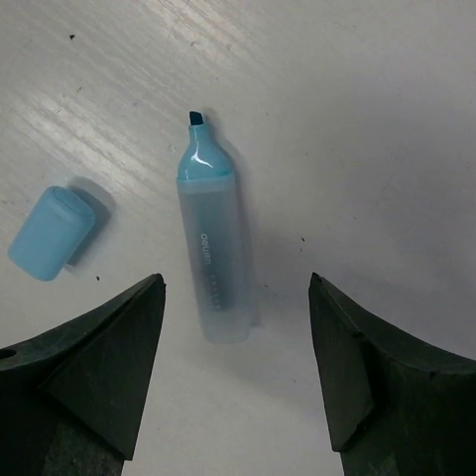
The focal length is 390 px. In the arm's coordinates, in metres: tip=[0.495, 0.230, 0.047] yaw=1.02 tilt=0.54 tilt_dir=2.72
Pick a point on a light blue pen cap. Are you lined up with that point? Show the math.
Light blue pen cap: pixel (59, 222)
Going straight down, the gripper lands at: (240, 263)
Gap right in the picture ≈ -0.073 m
Gap up in the picture ≈ 0.020 m
Picture right, in the arm's axes = (cos(yaw), sin(yaw)) = (cos(1.02), sin(1.02)) = (0.523, 0.852)
Picture up, in the arm's axes = (-sin(yaw), cos(yaw)) = (-0.852, 0.523)
Move = gap right × picture right + gap up × picture up = -0.073 × (0.523, 0.852) + 0.020 × (-0.852, 0.523) = (-0.055, -0.052) m
Goal = tip + move = (0.495, 0.230) + (-0.055, -0.052) = (0.440, 0.178) m
Distance to move = √((-0.055)² + (-0.052)²) = 0.076 m
Lined up (within 0.02 m)? 0.076 ≥ 0.02, so no
